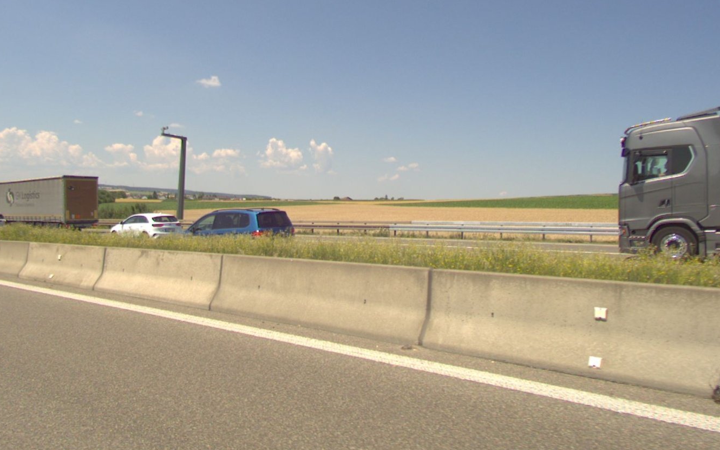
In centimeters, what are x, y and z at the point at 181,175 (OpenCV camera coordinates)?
(-1507, -405, 4396)

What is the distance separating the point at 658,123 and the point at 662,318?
12.9 meters

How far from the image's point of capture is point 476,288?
223 inches

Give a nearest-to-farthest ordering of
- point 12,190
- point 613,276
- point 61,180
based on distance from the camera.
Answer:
point 613,276 → point 61,180 → point 12,190

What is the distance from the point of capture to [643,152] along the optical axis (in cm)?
1590

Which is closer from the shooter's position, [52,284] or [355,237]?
[355,237]

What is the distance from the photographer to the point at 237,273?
7756mm

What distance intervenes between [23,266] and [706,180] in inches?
677

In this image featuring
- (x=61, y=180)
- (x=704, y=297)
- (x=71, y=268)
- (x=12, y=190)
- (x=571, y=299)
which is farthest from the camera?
(x=12, y=190)

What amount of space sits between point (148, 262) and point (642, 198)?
526 inches

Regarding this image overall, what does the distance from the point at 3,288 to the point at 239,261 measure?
250 inches

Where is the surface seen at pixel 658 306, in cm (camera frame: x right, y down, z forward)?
(245, 65, 477)

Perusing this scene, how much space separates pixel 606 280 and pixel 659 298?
1.26 metres

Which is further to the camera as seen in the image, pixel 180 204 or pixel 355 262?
pixel 180 204

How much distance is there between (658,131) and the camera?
15.6 metres

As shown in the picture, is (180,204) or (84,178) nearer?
(84,178)

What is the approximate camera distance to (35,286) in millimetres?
10765

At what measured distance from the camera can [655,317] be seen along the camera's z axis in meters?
4.75

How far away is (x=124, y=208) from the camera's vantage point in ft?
167

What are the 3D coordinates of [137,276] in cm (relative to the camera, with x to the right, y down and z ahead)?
(-392, 90, 921)

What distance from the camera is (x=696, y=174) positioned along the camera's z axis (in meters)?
15.0

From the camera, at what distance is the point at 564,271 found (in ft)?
21.1

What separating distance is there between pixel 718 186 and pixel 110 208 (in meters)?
50.3
